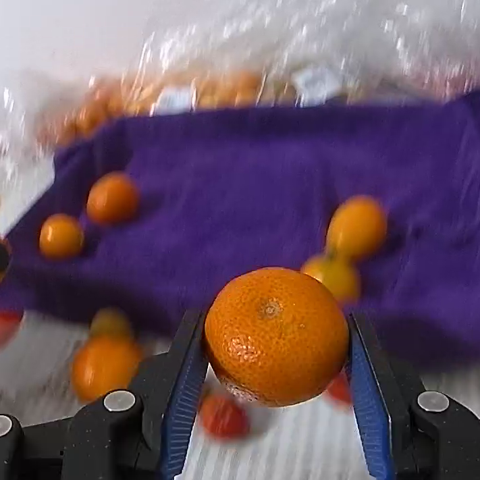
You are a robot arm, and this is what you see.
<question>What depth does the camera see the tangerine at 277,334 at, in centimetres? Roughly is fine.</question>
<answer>10 cm</answer>
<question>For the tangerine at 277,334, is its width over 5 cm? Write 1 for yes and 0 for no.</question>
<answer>0</answer>
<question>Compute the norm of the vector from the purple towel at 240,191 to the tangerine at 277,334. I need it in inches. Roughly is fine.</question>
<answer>9 in</answer>
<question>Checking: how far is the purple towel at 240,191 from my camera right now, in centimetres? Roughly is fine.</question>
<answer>32 cm</answer>
